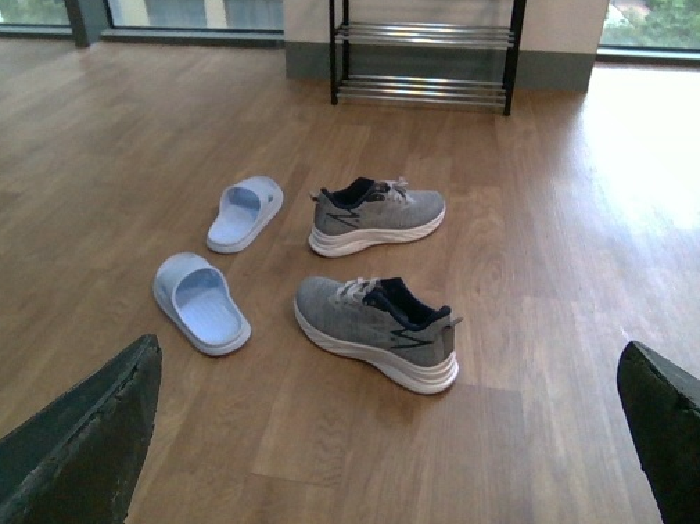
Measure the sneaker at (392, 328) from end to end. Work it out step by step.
Real span ≈ 25.1 cm
Edges: (301, 285), (455, 358)
Span in pixels = √((455 − 301)² + (358 − 285)²) = 170 px
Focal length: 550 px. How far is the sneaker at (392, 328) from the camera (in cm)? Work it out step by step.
Distance from the camera = focal length × real span ÷ span in pixels = 550 × 25.1 ÷ 170 = 81.2 cm
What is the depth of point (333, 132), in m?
1.48
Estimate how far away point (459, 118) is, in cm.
156.5
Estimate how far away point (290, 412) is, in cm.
70.9
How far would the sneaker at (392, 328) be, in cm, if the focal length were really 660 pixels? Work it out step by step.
Distance from the camera = focal length × real span ÷ span in pixels = 660 × 25.1 ÷ 170 = 97.4 cm
